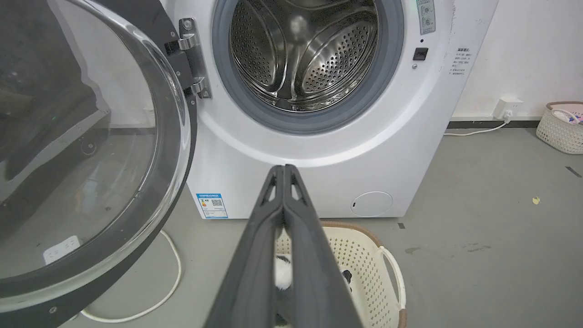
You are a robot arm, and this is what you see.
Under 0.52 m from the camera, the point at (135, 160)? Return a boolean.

true

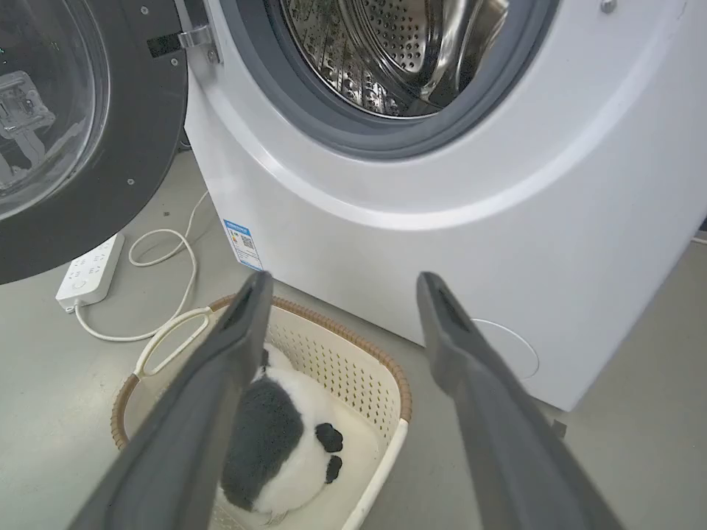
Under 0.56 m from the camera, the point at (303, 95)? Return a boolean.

true

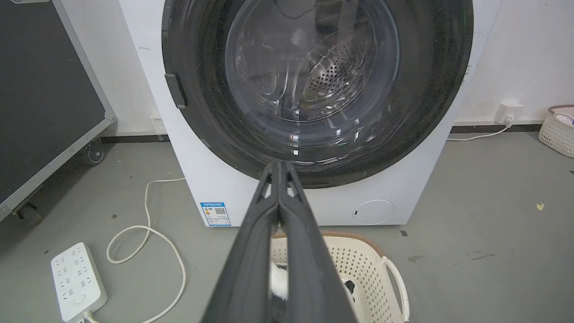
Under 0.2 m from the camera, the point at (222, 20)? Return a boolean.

false

